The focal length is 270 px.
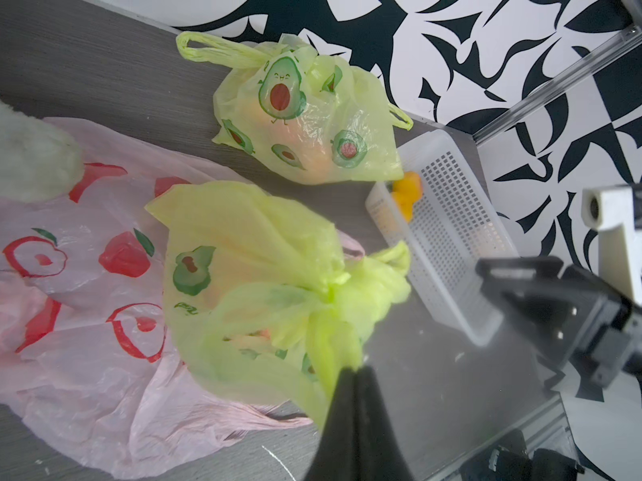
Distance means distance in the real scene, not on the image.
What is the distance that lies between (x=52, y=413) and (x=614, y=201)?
496 mm

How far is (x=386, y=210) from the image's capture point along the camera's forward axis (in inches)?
17.72

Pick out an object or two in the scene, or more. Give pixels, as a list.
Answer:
- knot-like twist (335, 287)

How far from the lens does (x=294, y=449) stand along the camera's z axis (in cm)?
37.3

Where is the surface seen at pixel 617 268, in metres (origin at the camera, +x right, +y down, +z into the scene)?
(0.236, 0.021, 0.188)

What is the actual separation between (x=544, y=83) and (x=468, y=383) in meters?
0.74

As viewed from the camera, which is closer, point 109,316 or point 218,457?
point 109,316

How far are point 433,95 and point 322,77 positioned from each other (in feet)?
1.58

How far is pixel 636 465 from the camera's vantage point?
0.53 meters

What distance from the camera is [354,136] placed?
32.5cm

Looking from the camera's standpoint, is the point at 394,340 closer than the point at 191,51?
No

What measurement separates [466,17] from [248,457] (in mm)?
768

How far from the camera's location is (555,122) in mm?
647

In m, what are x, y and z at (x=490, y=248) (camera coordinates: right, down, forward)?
(0.394, 0.017, 0.585)

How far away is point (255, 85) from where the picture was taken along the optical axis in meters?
0.32

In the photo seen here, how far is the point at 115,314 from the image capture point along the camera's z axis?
0.30m

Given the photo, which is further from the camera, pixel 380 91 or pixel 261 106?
pixel 380 91

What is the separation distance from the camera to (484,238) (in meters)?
0.59
